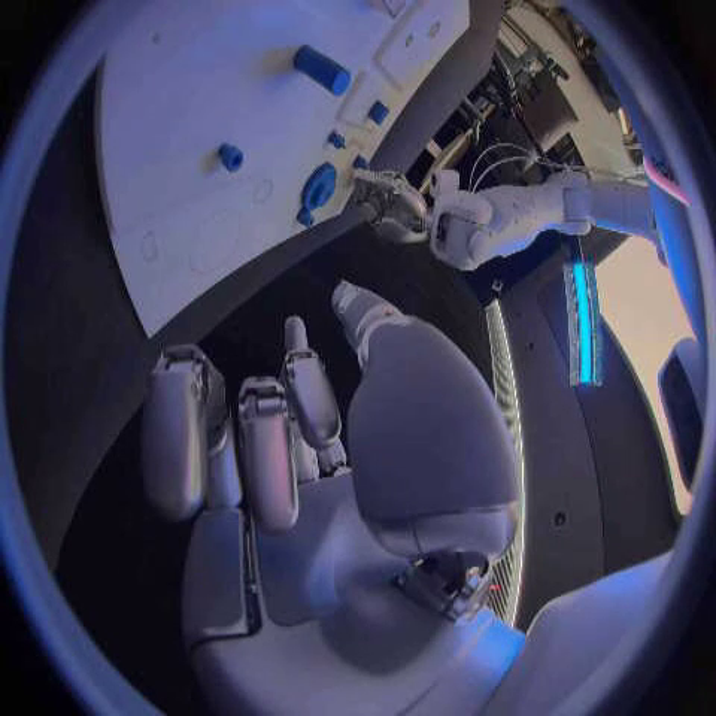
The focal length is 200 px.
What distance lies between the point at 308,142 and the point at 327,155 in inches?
2.08

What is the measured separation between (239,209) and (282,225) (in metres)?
0.097

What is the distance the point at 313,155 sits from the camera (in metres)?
0.187

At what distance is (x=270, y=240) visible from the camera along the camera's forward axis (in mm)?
248

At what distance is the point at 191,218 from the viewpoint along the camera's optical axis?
114mm

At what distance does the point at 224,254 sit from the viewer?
0.182 meters

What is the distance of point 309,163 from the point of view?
0.192 metres

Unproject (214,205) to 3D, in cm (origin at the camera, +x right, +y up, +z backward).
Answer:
(-11.6, 10.3, -12.6)

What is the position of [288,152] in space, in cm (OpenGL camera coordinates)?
(-6.3, 16.3, -15.4)

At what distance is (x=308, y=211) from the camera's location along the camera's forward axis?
257 millimetres

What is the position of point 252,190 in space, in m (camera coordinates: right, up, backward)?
(-0.096, 0.129, -0.154)

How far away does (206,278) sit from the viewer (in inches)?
7.05

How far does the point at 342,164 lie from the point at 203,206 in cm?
21.7

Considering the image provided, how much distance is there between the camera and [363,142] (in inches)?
9.49

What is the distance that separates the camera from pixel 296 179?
0.197 meters

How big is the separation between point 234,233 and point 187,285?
0.066 metres
